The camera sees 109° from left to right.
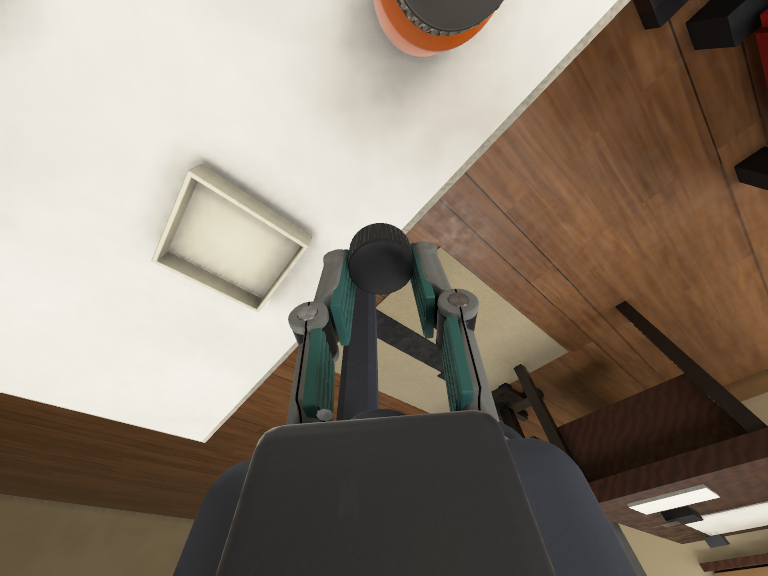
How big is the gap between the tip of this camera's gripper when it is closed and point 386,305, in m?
1.367

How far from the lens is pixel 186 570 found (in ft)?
0.135

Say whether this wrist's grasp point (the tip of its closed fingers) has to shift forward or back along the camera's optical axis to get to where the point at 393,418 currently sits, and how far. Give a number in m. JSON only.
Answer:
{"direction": "back", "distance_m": 0.101}

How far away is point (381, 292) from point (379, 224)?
0.034 metres

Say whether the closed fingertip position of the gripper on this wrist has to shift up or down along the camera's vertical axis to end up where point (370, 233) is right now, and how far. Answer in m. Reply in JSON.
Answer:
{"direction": "up", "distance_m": 0.022}

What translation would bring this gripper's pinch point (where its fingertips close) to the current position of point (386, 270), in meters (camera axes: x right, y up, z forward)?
(0.002, 0.005, -0.005)

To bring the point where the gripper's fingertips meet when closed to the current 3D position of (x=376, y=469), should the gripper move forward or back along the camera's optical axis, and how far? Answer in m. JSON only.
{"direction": "back", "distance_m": 0.106}

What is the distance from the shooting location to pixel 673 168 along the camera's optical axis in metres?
1.130

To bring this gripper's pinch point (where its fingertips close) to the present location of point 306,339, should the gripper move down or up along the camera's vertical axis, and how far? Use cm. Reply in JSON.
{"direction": "down", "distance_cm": 2.1}

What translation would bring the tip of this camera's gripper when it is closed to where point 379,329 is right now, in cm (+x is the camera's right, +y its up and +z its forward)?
(-2.5, -24.5, 146.5)

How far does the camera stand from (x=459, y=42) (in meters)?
0.164

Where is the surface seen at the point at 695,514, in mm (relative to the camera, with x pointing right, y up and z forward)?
(1489, -1083, 1314)

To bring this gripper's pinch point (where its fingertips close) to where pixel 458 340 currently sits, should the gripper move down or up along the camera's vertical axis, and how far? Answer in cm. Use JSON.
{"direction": "down", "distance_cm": 2.0}

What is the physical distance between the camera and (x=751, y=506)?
1.329 meters

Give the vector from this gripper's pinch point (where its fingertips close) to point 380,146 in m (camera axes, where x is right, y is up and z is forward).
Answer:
(-0.003, 0.130, 0.123)

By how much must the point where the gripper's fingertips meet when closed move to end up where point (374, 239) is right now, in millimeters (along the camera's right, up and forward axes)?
(-3, 18, -14)

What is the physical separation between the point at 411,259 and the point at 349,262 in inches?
1.14

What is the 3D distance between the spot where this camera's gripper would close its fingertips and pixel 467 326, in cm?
5.0

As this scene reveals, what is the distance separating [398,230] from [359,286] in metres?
0.033

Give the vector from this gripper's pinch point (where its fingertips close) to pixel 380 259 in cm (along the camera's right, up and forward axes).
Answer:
(-0.1, 1.0, -0.9)
